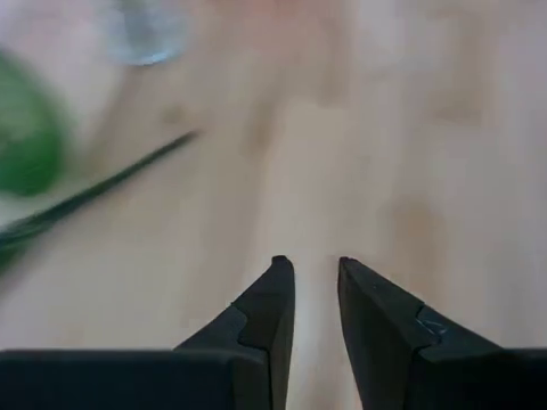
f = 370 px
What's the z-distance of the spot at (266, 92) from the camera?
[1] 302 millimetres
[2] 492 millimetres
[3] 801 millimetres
[1]
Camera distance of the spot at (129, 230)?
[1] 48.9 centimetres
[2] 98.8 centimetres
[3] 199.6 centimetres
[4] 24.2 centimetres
[4]
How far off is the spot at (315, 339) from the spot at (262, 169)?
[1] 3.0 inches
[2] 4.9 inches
[2]
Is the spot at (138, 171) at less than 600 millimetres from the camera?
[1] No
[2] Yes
[2]
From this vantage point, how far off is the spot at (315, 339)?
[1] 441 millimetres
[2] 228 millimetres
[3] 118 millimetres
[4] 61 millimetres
[2]
